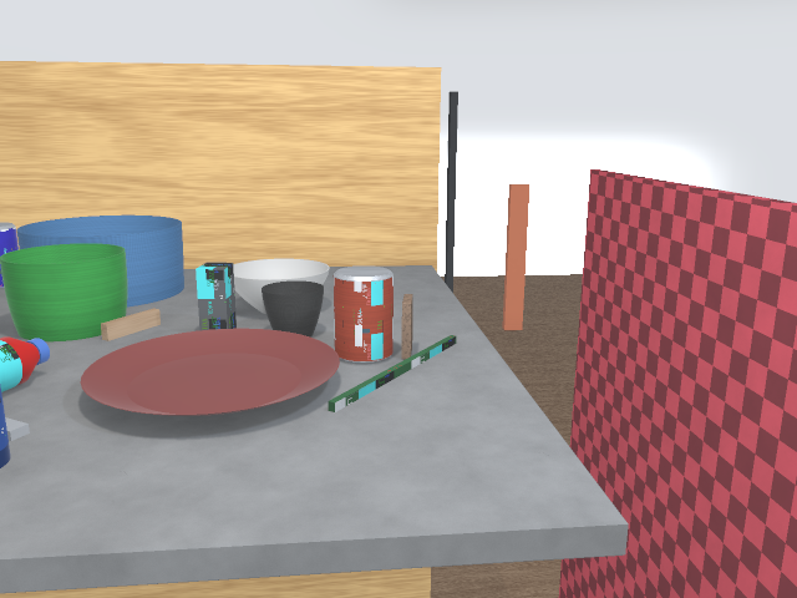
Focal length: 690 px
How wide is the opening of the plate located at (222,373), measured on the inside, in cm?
Approximately 27.4 cm.
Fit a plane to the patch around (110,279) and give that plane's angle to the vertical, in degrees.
Approximately 2 deg.
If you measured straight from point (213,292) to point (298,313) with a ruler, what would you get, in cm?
Approximately 12.1 cm.
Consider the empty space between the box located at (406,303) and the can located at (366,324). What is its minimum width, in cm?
Approximately 1.2 cm.
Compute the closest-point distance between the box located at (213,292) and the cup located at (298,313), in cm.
Approximately 4.6 cm.
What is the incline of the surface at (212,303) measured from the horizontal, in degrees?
Approximately 90 deg.
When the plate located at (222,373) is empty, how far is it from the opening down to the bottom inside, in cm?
Approximately 1.9 cm.
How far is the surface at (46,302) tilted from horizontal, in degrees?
Approximately 86 deg.
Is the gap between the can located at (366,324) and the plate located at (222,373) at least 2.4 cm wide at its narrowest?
No.
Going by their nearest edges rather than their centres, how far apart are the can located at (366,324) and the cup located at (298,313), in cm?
Approximately 5.4 cm.
